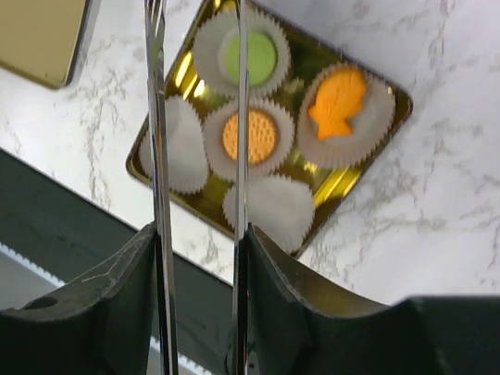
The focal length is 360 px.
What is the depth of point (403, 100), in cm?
25.8
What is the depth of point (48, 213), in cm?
42.1
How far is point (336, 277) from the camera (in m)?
0.354
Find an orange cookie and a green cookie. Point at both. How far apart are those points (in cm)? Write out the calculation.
Orange cookie: pixel (342, 92), depth ≈ 27.4 cm
Green cookie: pixel (261, 62), depth ≈ 29.4 cm
Difference in the image plane ≈ 6.5 cm
Depth difference = 29.4 - 27.4 = 2.0 cm
Distance = sqrt(difference in the image plane^2 + depth difference^2) = sqrt(6.5^2 + 2.0^2) = 6.8 cm
